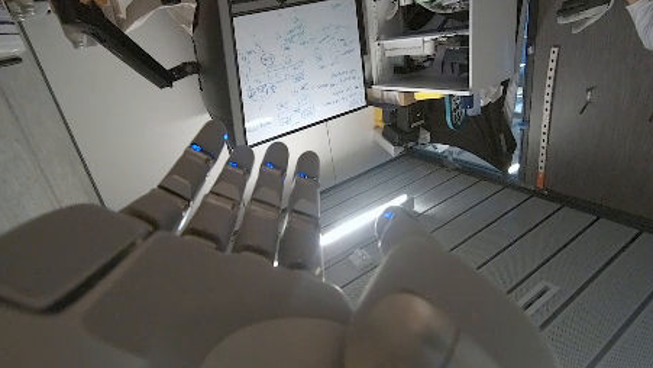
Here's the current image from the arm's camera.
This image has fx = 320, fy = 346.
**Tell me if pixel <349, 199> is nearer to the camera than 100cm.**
No.

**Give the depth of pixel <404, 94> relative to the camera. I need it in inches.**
Approximately 98in.

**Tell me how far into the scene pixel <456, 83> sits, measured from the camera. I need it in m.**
Approximately 2.13m.

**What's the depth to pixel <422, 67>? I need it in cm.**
Approximately 253cm.

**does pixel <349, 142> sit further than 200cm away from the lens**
Yes.

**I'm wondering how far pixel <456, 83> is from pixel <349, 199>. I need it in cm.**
Approximately 116cm.

